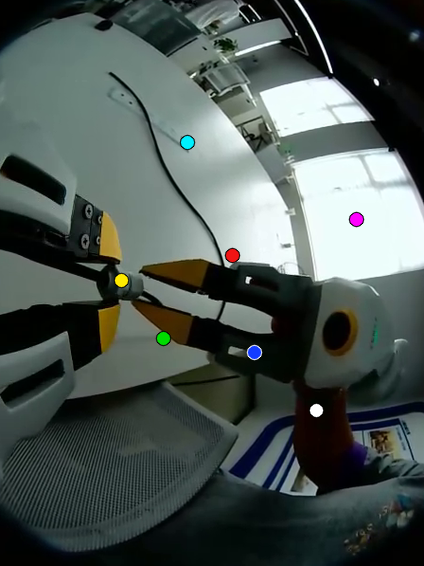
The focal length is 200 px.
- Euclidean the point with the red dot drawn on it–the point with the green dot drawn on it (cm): 37.3
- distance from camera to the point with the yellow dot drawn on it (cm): 10.3
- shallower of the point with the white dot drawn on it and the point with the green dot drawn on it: point with the white dot drawn on it
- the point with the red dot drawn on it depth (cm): 63.1
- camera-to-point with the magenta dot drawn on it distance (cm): 194.8
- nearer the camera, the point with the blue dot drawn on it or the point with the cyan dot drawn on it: point with the blue dot drawn on it
